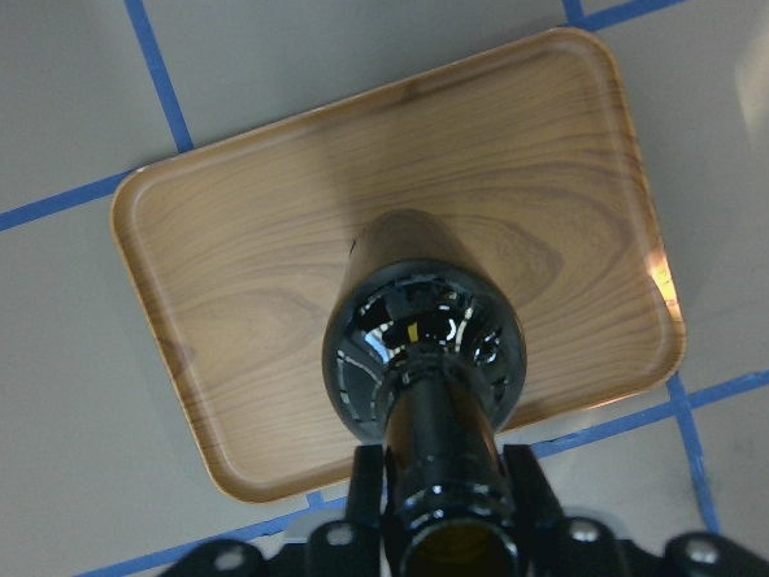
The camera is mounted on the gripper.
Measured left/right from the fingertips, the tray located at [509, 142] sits 0.055 m to the right.
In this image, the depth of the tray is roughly 0.356 m.
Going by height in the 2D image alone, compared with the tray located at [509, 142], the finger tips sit lower.
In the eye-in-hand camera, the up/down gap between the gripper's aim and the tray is 0.110 m up.
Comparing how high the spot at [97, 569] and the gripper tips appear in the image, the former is lower.
